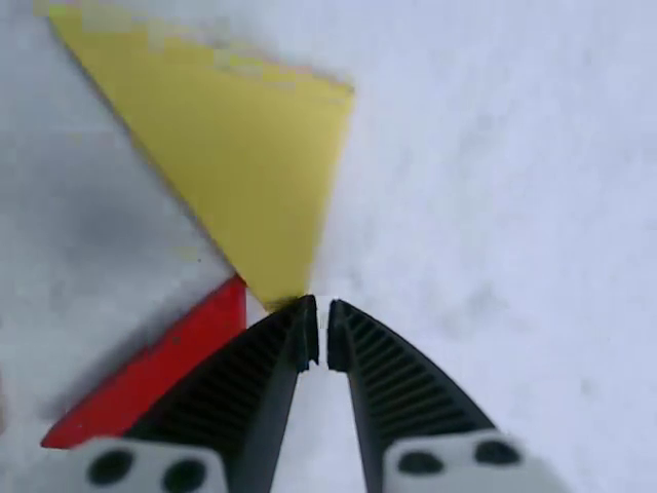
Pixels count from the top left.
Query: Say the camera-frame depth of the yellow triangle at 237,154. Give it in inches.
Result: 4.6 inches.
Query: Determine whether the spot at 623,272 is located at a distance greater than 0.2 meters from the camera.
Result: No.
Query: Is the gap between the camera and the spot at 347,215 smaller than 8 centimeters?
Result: No.
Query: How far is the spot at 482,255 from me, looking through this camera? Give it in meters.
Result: 0.129 meters.
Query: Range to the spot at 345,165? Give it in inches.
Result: 4.7 inches.
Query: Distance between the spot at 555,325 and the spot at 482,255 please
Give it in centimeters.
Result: 3.4 centimeters.
